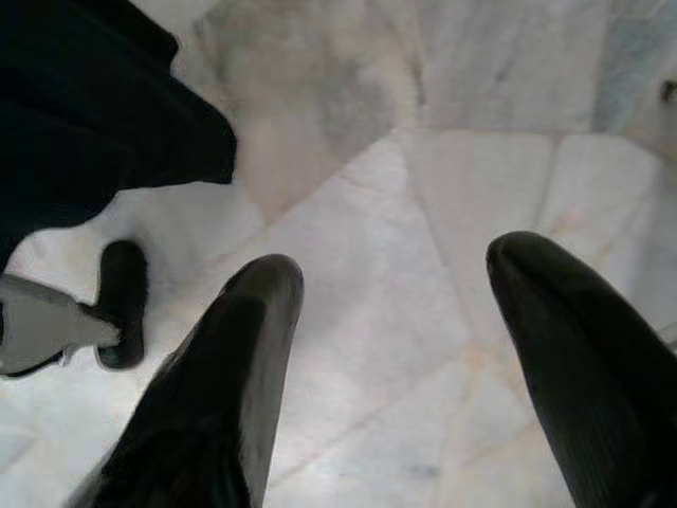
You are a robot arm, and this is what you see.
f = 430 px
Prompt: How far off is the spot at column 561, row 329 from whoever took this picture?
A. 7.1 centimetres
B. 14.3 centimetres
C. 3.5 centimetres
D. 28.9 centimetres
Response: A

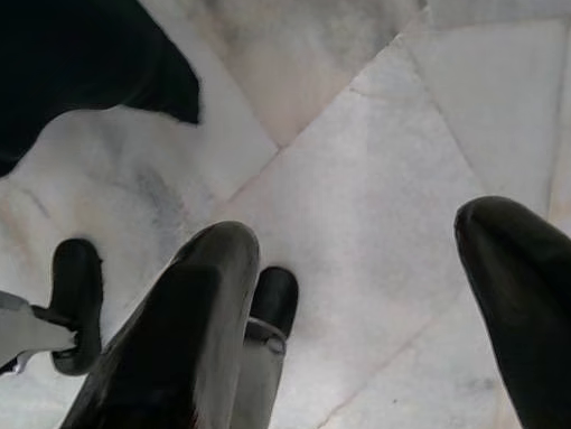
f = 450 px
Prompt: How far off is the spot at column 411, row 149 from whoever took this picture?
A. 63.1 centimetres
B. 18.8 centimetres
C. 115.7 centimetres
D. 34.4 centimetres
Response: A

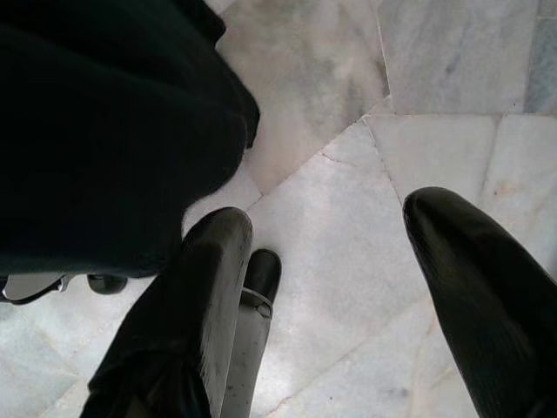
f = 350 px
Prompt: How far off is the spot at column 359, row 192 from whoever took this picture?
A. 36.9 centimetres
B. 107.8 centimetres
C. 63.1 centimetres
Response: C

